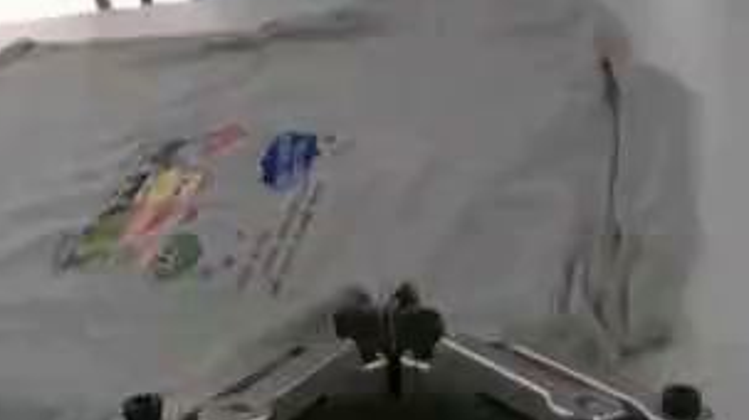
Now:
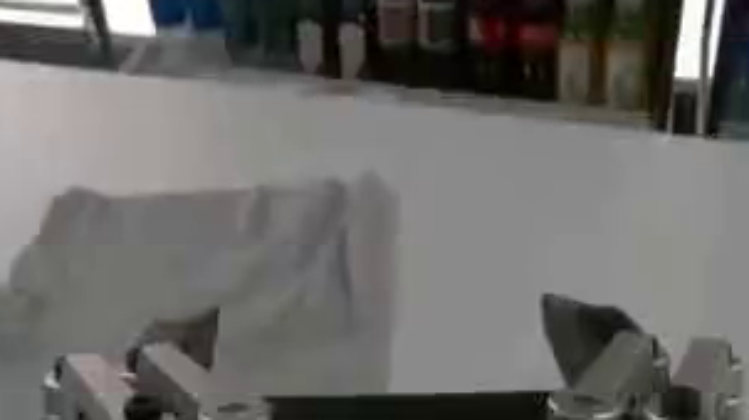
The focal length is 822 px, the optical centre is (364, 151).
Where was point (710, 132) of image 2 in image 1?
hidden
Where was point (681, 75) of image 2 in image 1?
out of view
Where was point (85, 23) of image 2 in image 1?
hidden
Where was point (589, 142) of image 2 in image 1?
out of view
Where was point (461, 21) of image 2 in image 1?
out of view
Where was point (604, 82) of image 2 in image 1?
out of view
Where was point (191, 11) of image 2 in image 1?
out of view
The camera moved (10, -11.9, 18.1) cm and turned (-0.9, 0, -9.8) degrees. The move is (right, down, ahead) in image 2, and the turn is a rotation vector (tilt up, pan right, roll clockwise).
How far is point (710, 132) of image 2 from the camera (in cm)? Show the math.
Same point in image 1: hidden, so can't triangulate
Depth ≈ 113.1 cm
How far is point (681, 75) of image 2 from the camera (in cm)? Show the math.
Same point in image 1: out of view, so can't triangulate
Depth ≈ 113.9 cm
